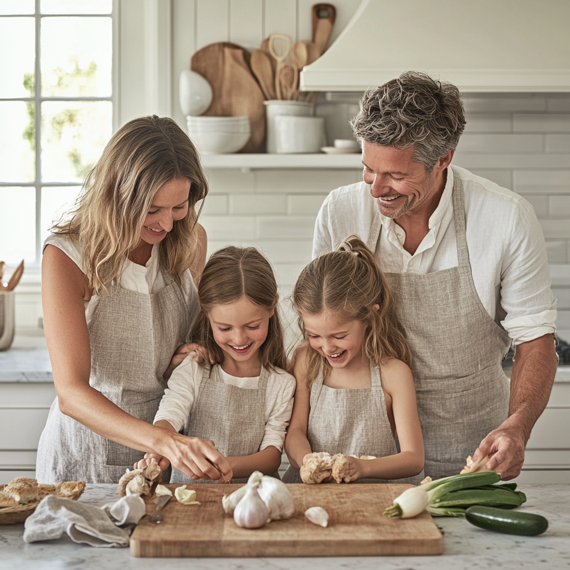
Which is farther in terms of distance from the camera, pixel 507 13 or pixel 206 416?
pixel 507 13

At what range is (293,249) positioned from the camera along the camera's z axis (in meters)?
3.05

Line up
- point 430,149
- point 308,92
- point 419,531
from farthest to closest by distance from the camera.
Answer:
point 308,92 → point 430,149 → point 419,531

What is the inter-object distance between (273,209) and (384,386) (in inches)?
61.6

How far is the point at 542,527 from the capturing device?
1.12 meters

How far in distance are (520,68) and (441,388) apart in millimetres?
1377

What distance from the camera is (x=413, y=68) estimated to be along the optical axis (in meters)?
2.44

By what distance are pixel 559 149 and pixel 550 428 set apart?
1.27m

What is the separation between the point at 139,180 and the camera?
144 centimetres

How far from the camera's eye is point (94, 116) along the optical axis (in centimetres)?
322

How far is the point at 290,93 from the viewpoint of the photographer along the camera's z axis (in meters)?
2.89

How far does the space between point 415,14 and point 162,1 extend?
1127mm

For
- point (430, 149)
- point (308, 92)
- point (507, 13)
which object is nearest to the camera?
point (430, 149)

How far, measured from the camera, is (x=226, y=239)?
3.04m

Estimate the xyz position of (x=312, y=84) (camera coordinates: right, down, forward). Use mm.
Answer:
(103, -747, 2473)

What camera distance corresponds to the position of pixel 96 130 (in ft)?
10.6

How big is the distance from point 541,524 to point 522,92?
1832mm

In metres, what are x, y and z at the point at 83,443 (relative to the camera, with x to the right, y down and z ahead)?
(-0.49, 0.39, 1.63)

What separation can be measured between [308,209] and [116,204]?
5.45 ft

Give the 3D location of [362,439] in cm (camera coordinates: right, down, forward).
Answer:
(19, 37, 160)

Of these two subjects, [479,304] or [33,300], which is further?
[33,300]

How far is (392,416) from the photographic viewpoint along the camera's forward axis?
163 centimetres

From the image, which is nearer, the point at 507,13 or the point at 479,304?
the point at 479,304
